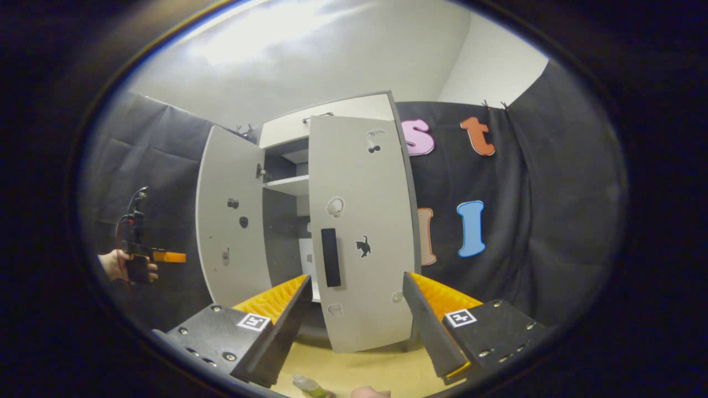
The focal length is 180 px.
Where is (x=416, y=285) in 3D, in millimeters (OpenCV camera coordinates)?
(50, 75, 122)

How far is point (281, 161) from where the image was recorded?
0.68m

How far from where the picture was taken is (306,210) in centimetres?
79.3

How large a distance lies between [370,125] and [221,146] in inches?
16.78

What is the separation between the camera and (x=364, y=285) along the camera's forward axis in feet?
1.29

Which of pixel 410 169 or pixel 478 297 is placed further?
pixel 478 297

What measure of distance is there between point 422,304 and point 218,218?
0.47 m

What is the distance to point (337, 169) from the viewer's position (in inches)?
16.41

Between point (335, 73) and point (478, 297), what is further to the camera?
point (335, 73)

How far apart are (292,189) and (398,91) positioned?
7.048ft

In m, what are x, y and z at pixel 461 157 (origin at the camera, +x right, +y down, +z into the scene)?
(0.543, -0.267, 0.760)

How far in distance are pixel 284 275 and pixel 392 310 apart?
43.9 centimetres

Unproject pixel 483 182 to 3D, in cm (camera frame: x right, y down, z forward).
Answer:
(66.2, -12.4, 72.9)

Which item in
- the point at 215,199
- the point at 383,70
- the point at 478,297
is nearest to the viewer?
the point at 215,199

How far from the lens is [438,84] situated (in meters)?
1.62

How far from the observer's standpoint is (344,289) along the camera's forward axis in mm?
383

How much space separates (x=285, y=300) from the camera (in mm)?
101

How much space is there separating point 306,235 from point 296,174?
1.086ft

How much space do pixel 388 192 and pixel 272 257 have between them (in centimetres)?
47.4

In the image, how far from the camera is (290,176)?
0.76m

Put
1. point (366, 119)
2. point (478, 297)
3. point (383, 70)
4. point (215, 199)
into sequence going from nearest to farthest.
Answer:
point (215, 199)
point (366, 119)
point (478, 297)
point (383, 70)

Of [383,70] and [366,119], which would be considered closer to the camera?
[366,119]

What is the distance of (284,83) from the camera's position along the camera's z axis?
1487 millimetres
